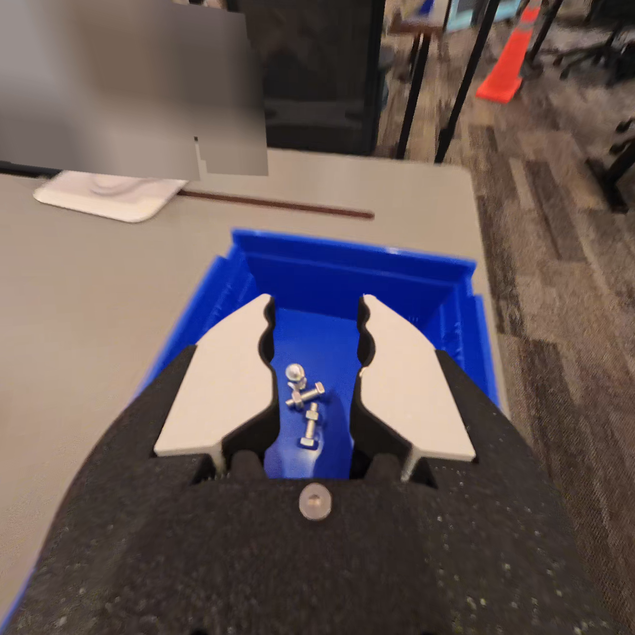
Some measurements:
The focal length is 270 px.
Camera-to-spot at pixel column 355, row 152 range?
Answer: 111.6 centimeters
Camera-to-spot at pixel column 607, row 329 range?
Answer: 114.0 centimeters
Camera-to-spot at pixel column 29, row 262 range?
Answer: 36.7 centimeters
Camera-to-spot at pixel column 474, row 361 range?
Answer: 18.4 centimeters
